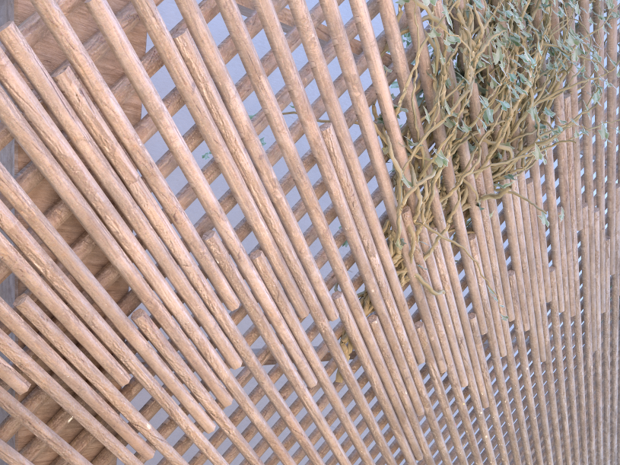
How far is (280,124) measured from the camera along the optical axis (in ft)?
5.04

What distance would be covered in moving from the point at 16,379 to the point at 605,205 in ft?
8.37

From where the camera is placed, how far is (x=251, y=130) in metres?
1.48

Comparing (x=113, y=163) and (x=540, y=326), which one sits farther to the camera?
(x=540, y=326)

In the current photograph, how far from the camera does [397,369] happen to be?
203 cm

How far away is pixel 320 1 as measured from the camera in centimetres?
159

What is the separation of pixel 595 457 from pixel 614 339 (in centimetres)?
83

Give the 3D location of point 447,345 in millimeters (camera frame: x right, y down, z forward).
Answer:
(478, 373, 2199)

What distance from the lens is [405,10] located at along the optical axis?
178 cm

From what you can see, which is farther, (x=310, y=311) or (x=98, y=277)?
(x=310, y=311)

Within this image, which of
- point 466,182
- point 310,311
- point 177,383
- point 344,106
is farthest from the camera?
point 344,106

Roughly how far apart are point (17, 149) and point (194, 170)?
331 mm

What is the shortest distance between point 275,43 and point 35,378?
2.75ft

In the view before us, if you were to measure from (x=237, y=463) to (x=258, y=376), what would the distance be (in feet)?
6.86

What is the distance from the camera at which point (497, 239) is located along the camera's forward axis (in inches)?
89.5

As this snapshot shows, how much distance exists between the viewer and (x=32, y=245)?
3.85 feet

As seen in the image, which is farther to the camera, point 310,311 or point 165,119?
point 310,311

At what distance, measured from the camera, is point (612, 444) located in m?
3.83

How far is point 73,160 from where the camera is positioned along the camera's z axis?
1.21 meters

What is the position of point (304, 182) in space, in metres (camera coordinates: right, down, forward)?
(-0.01, -0.11, 1.61)

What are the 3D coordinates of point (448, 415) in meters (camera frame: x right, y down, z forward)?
(0.53, 0.66, 2.33)

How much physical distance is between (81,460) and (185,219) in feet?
1.84

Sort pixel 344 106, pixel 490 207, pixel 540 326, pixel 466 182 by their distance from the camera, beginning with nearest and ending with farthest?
pixel 466 182, pixel 490 207, pixel 540 326, pixel 344 106
